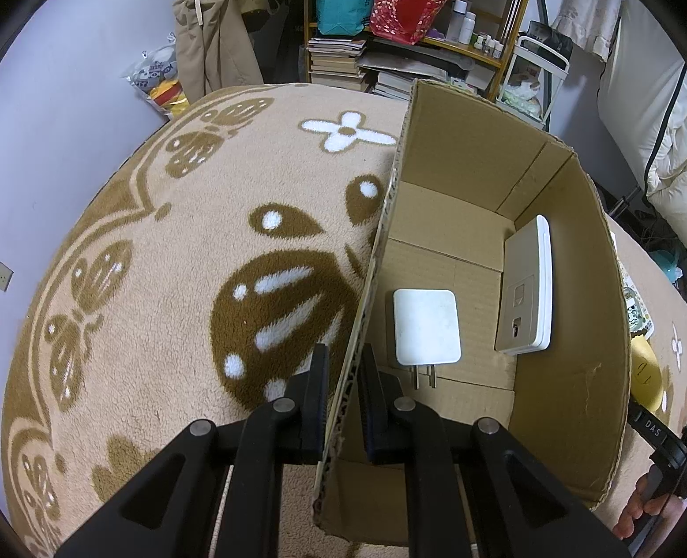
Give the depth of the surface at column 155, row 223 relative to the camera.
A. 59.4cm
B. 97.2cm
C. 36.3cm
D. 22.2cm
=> D. 22.2cm
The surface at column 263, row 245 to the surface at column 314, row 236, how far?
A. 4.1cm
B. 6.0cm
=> A. 4.1cm
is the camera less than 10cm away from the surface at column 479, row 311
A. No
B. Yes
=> A. No
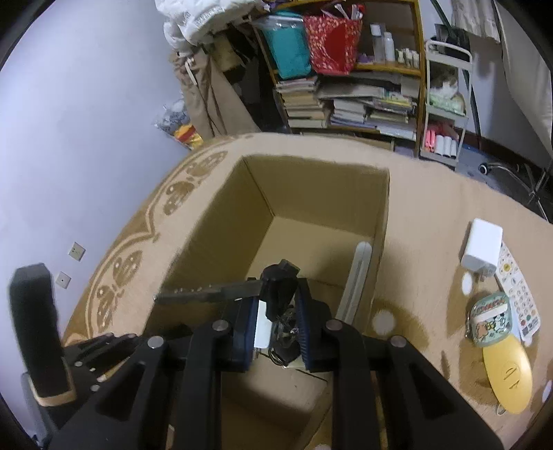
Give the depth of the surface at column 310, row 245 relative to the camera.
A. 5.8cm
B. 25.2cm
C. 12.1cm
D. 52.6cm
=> B. 25.2cm
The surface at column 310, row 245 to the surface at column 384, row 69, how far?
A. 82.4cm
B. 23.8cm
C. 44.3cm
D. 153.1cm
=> A. 82.4cm
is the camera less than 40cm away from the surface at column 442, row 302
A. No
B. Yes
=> B. Yes
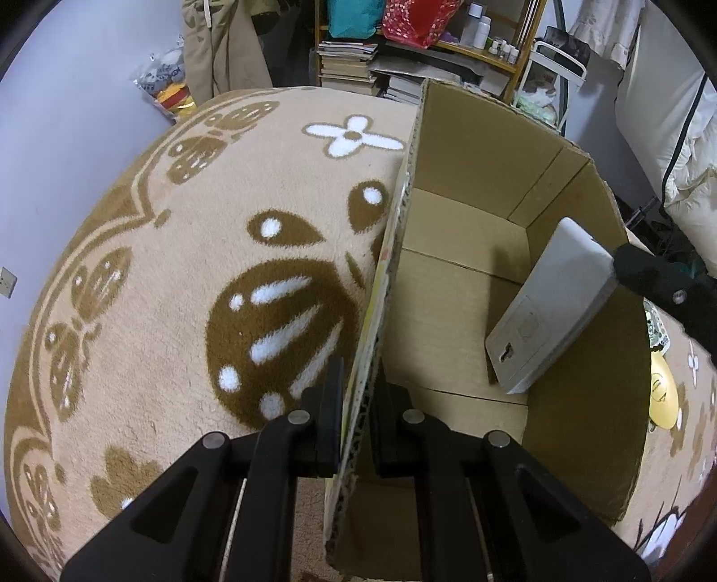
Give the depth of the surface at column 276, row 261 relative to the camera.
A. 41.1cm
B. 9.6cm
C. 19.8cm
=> C. 19.8cm
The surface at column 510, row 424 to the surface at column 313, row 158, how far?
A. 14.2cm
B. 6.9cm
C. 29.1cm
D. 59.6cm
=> C. 29.1cm
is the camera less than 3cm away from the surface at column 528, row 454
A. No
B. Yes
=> A. No
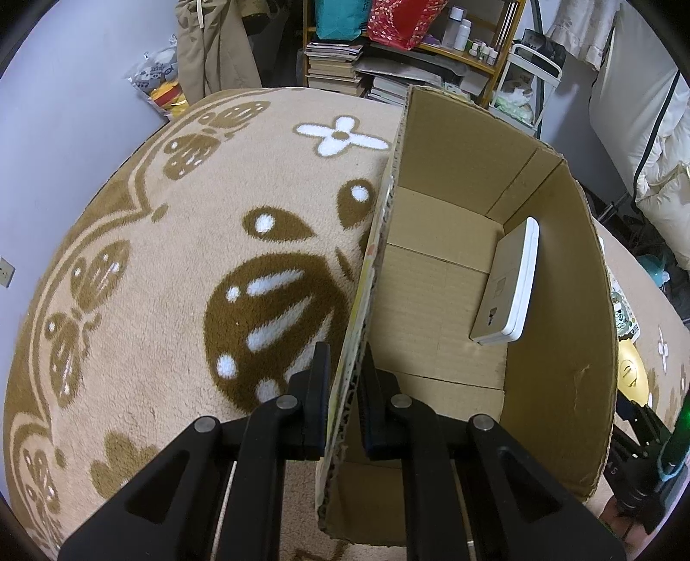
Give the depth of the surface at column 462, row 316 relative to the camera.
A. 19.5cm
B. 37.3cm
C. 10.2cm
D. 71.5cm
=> A. 19.5cm
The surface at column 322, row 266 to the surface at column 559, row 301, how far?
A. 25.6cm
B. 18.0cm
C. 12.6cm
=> B. 18.0cm
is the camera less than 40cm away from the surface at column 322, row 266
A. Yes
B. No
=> A. Yes
